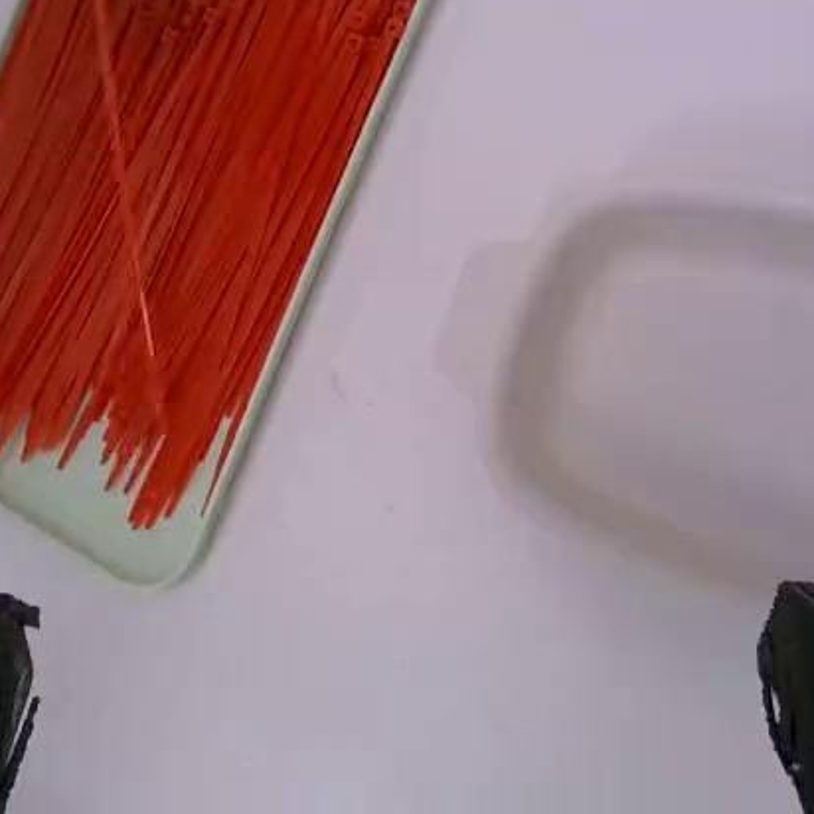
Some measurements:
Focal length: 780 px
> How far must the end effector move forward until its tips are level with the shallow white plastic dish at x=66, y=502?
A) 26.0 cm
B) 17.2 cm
A)
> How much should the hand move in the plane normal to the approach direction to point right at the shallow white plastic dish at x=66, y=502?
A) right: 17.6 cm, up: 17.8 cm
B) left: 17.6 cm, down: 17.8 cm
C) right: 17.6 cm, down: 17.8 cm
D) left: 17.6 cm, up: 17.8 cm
B)
